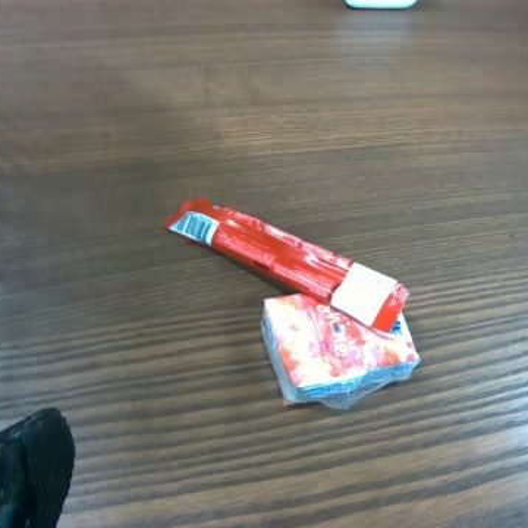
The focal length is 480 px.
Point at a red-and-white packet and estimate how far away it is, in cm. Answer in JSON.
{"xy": [342, 283], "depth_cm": 25.1}
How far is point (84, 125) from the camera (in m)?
0.328
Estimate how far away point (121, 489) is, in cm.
21.5
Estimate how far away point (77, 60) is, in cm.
36.2
